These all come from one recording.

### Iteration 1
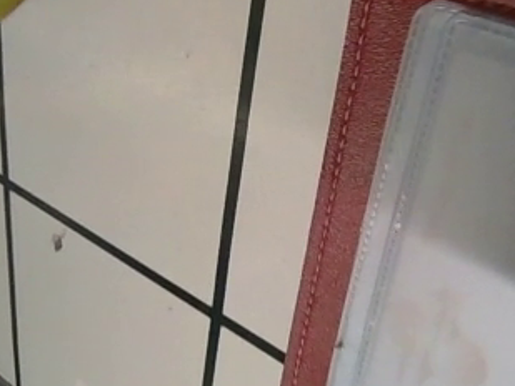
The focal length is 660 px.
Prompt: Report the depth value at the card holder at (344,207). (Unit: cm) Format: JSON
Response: {"estimate_cm": 13.7}

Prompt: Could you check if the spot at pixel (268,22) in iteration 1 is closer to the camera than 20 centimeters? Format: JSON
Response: {"estimate": true}

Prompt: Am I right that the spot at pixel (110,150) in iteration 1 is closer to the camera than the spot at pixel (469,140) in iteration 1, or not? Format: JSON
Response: {"estimate": false}


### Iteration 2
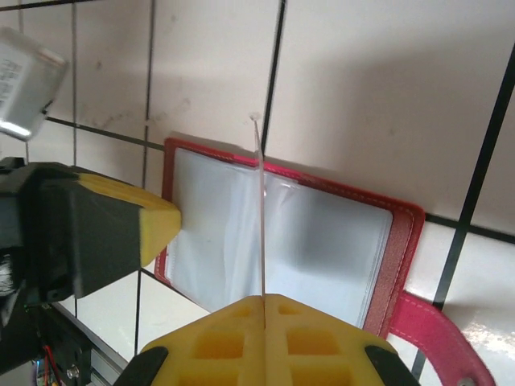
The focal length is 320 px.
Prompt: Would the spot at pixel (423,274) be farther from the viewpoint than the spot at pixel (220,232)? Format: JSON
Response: {"estimate": false}

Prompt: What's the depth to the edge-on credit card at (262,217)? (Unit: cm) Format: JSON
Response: {"estimate_cm": 17.1}

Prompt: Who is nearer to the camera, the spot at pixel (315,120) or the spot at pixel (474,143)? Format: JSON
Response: {"estimate": "spot at pixel (474,143)"}

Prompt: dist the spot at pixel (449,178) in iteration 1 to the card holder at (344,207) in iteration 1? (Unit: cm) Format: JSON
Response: {"estimate_cm": 2.6}

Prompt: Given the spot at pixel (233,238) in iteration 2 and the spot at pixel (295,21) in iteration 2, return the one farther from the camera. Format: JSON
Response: {"estimate": "spot at pixel (233,238) in iteration 2"}

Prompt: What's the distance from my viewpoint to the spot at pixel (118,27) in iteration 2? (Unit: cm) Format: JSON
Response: {"estimate_cm": 22.9}

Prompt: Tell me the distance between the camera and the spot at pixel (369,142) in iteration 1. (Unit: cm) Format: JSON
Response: {"estimate_cm": 12.8}

